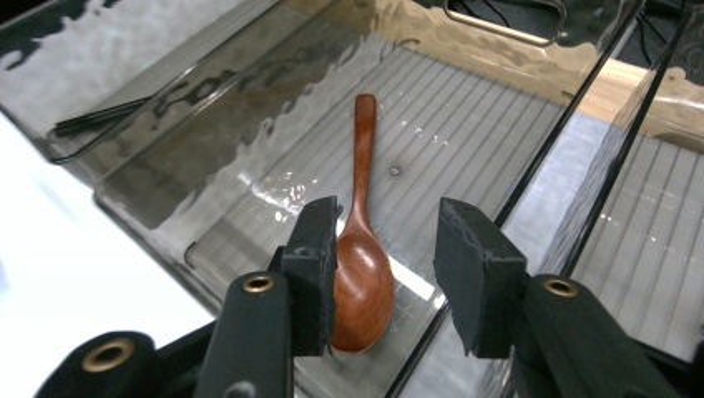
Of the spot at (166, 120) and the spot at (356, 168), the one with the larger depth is the spot at (356, 168).
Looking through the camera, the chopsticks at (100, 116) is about 29.1 cm away.
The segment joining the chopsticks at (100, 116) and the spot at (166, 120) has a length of 13.9 cm.
